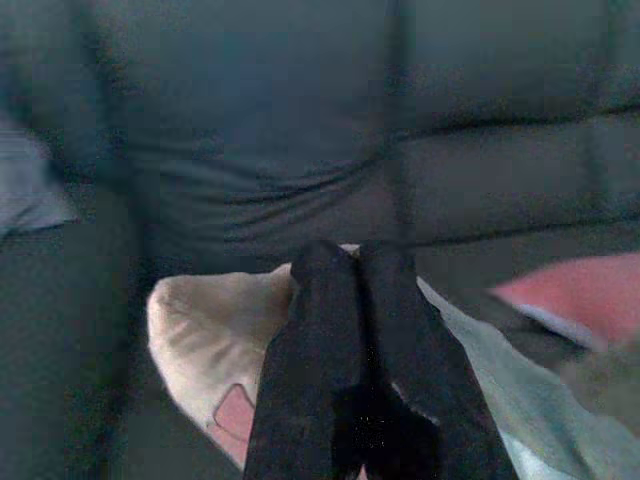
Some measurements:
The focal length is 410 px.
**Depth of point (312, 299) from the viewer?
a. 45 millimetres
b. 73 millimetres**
b

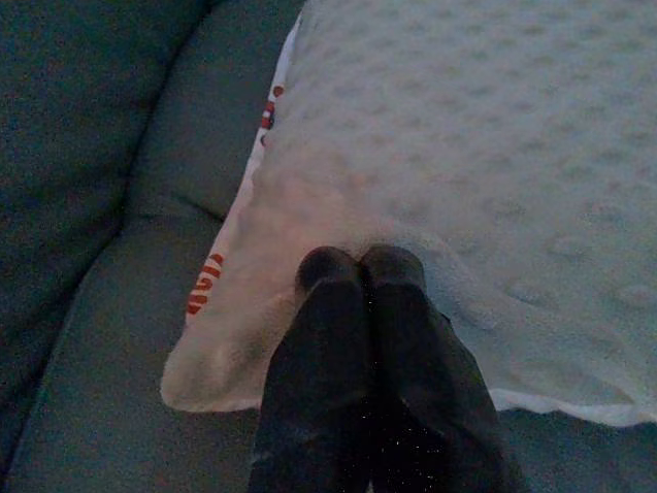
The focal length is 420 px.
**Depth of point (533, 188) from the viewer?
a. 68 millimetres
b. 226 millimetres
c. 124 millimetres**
c

